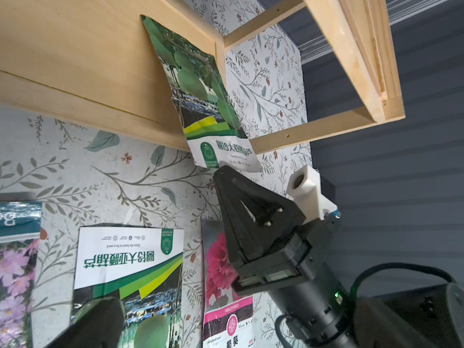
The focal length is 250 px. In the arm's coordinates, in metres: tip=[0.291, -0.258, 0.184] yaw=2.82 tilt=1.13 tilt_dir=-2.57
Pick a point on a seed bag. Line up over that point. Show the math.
Seed bag: at (199, 90)
Going straight down, the gripper lands at: (60, 284)
Gap right in the image ≈ 0.079 m
Gap up in the image ≈ 0.180 m
Image right, in the arm's axes = (cos(yaw), sin(yaw)) = (cos(2.82), sin(2.82)) = (-0.949, 0.316)
Image up, in the arm's axes = (-sin(yaw), cos(yaw)) = (-0.316, -0.949)
Move = gap right × image right + gap up × image up = 0.079 × (-0.949, 0.316) + 0.180 × (-0.316, -0.949) = (-0.132, -0.146) m
New position = tip + move = (0.291, -0.258) + (-0.132, -0.146) = (0.159, -0.404) m
Distance to move = √((-0.132)² + (-0.146)²) = 0.197 m
Lined up before the move (within 0.02 m)? 0.197 ≥ 0.02, so no
